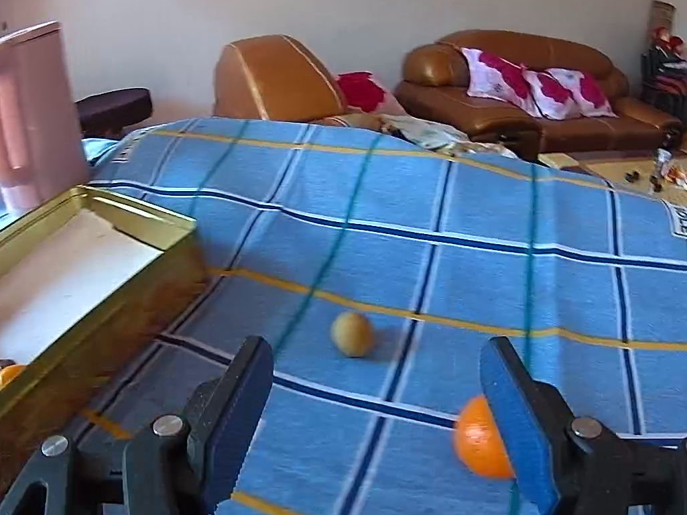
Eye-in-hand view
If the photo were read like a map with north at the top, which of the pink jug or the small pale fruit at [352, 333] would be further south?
the small pale fruit
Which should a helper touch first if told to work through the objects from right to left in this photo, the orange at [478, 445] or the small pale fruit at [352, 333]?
the orange
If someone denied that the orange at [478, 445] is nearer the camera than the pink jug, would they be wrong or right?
wrong
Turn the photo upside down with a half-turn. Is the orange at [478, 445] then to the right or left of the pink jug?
left
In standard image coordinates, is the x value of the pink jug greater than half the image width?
no
